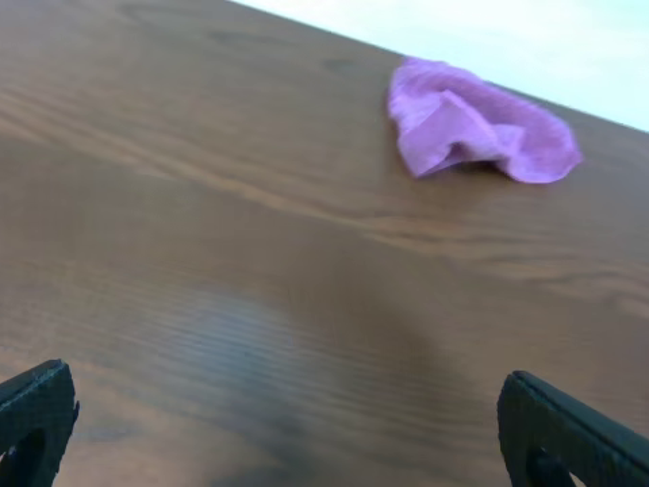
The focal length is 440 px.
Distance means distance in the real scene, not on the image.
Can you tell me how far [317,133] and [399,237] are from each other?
135mm

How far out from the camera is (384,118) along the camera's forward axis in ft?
1.55

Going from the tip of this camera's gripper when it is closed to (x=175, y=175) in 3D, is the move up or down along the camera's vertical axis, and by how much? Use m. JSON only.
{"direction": "up", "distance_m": 0.088}

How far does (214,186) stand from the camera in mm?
338

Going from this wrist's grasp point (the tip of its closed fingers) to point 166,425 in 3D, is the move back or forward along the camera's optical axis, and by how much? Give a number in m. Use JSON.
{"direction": "forward", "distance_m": 0.126}

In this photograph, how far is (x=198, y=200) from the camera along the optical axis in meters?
0.32

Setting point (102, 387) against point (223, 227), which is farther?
point (223, 227)

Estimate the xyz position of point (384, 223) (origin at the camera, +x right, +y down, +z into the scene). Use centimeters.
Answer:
(4.9, -1.6, 36.8)

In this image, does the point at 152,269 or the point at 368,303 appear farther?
the point at 368,303

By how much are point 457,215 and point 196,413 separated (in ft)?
0.92

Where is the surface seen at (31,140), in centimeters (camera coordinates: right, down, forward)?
(-22.3, -7.9, 31.3)

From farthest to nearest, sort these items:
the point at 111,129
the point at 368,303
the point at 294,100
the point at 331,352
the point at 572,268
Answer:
the point at 294,100
the point at 572,268
the point at 111,129
the point at 368,303
the point at 331,352

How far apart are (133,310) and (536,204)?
1.263ft

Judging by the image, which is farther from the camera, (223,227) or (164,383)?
(223,227)

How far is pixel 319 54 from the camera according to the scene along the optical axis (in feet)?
1.72

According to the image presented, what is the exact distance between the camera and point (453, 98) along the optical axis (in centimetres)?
38.4

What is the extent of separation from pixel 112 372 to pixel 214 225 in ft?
0.41

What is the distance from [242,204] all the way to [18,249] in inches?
6.04

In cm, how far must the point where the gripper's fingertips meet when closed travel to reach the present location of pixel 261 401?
16.1

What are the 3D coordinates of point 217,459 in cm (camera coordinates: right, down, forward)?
(-5.5, 11.0, 21.8)

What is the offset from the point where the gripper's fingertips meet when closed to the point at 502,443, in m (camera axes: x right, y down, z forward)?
(0.047, 0.008, 0.003)

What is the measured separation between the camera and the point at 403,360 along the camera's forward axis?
0.29 metres

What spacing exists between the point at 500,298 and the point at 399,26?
0.41 m

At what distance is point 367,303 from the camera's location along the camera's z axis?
310 mm

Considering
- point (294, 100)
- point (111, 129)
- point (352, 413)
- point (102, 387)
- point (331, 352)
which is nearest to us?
point (102, 387)

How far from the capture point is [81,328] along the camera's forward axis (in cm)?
23.7

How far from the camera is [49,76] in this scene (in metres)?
0.36
